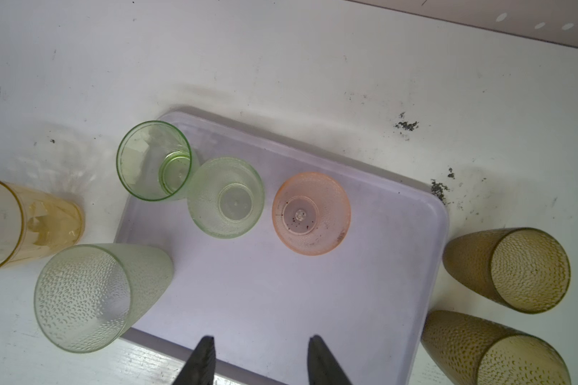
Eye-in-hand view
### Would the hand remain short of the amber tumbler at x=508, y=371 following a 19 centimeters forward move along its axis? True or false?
False

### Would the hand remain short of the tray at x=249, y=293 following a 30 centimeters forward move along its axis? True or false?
False

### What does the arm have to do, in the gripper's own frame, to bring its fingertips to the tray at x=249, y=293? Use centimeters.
Left by 1.3 centimeters / down by 13.5 centimeters / forward by 16.3 centimeters

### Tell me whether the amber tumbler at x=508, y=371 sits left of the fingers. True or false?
False

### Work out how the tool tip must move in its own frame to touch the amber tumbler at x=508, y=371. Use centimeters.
Right by 24.3 centimeters / down by 15.2 centimeters / forward by 8.1 centimeters

